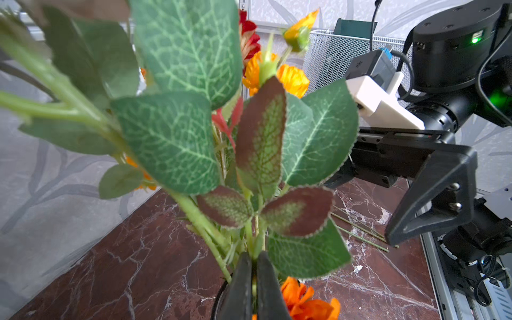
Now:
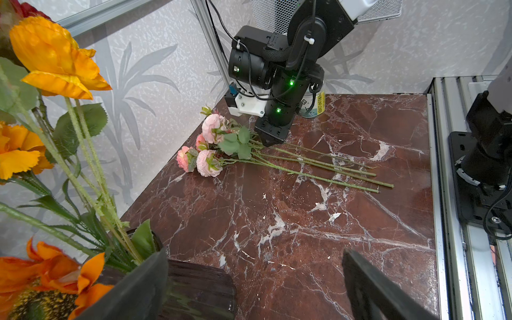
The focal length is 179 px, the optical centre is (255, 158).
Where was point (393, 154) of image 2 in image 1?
[393, 221]
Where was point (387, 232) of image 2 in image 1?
[401, 289]
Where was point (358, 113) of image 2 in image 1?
[361, 179]
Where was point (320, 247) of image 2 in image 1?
[350, 296]
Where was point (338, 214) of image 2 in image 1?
[361, 266]
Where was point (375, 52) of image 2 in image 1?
hidden
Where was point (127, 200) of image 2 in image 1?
[123, 209]
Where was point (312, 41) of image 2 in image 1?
moved
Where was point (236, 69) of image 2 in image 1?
moved
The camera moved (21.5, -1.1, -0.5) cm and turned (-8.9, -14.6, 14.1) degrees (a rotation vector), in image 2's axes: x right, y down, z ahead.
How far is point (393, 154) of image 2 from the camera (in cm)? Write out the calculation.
Same point in image 1: (393, 221)
Lens distortion: small
Without the rotation = (393, 221) rotated by (8.9, 14.6, -14.1) degrees = (491, 155)
Disparity in x = 491 - 393 = 98 px
Pixels from centre = 491 - 255 = 236 px
Depth = (focal length * move right - pixels from centre * move ahead) / disparity = (179 * 21.5 - 236 * (-0.5)) / 98 = (3848.5 - (-118)) / 98 = 3966.5 / 98 = 40.5 cm
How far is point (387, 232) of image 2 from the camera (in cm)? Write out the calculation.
Same point in image 1: (401, 289)
Lens distortion: small, but non-square pixels can throw off triangulation
Depth: about 31.9 cm
